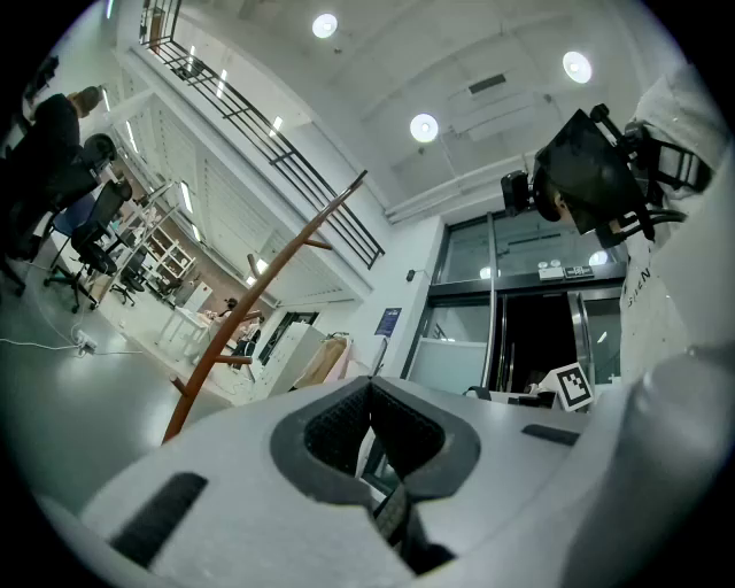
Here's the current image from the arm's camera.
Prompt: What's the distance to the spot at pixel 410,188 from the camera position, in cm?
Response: 385.0 centimeters

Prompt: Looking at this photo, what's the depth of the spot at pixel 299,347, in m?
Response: 2.713 meters

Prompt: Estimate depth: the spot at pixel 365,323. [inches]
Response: 105.3 inches

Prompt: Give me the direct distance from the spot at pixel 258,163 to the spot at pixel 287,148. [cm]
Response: 97.6 centimeters

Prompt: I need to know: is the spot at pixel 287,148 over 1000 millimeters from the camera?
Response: Yep

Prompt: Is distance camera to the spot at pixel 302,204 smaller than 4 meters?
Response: Yep

